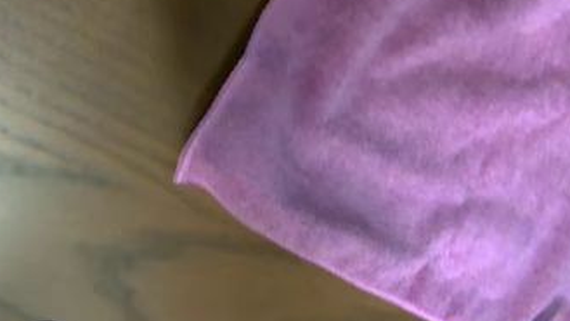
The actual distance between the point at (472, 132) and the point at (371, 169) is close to 5.8 centimetres.
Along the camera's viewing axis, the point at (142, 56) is 22.5 centimetres out.
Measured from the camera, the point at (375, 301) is 29.3 centimetres away.
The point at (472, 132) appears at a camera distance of 28.3 centimetres.
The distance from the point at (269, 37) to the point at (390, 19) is 5.8 centimetres.
